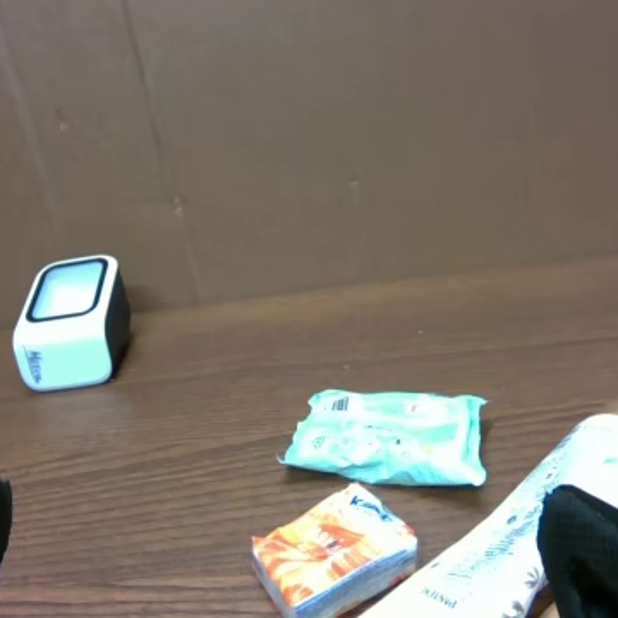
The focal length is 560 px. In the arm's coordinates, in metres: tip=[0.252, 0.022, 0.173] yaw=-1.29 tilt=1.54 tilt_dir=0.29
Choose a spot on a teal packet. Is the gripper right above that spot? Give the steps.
Teal packet: at (385, 438)
Going straight down, the gripper lands: below the image
Offset right in the image ≈ 0.042 m
Offset up in the image ≈ 0.210 m
Image right, in the arm's axes = (cos(yaw), sin(yaw)) = (cos(-1.29), sin(-1.29)) = (0.277, -0.961)
Image up, in the arm's axes = (-sin(yaw), cos(yaw)) = (0.961, 0.277)
Move = offset right × image right + offset up × image up = 0.042 × (0.277, -0.961) + 0.210 × (0.961, 0.277) = (0.213, 0.018) m
New position = tip + move = (0.252, 0.022) + (0.213, 0.018) = (0.465, 0.040) m
Length of the move = √(0.213² + 0.018²) = 0.214 m
Lined up (within 0.02 m)? 0.214 ≥ 0.02, so no
